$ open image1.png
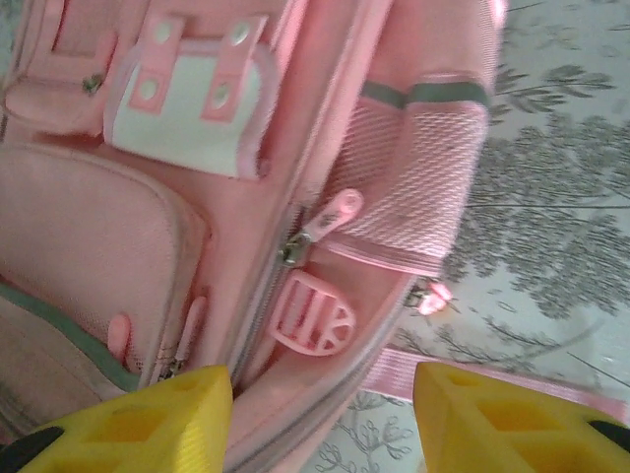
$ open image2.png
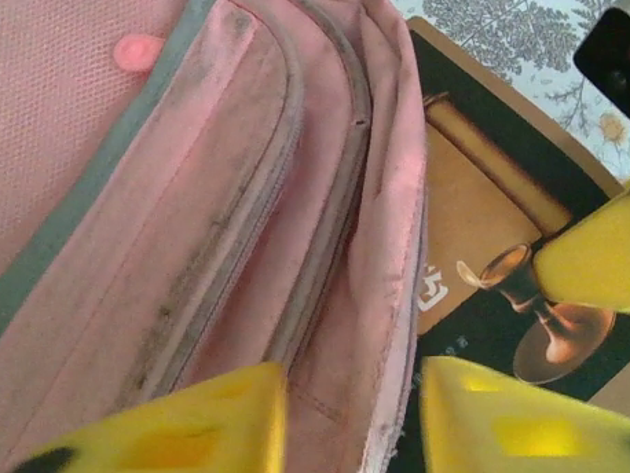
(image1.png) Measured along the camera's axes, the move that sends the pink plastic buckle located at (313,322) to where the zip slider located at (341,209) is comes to 1.3 centimetres right, 5.0 centimetres up and 0.0 centimetres forward.
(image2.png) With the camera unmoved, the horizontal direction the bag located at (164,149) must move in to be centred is right.
